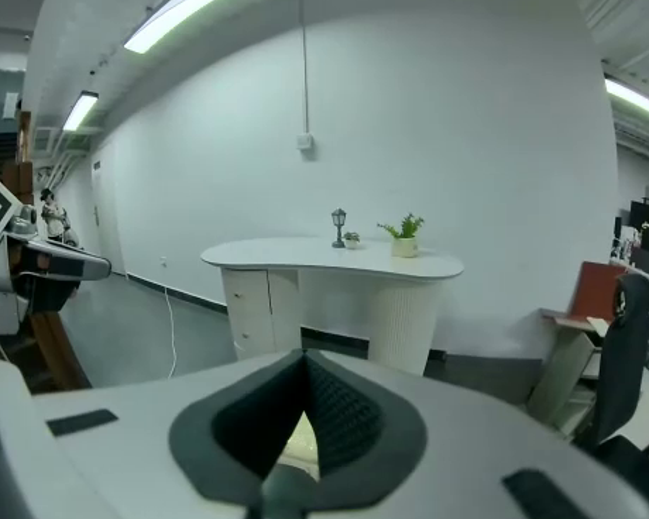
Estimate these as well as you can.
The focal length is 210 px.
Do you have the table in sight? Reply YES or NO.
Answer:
YES
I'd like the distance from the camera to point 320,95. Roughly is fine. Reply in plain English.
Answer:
The scene depth at point 320,95 is 96cm.
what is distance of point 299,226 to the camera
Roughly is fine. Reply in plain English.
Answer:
Along the camera's viewing axis, point 299,226 is 124cm out.
